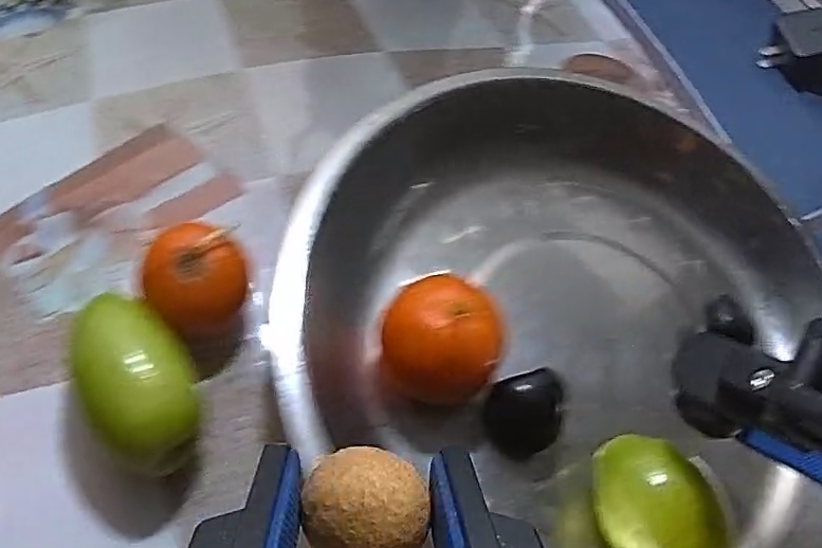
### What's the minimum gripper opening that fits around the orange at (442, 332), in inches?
about 1.4 in

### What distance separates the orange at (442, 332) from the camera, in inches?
about 7.3 in

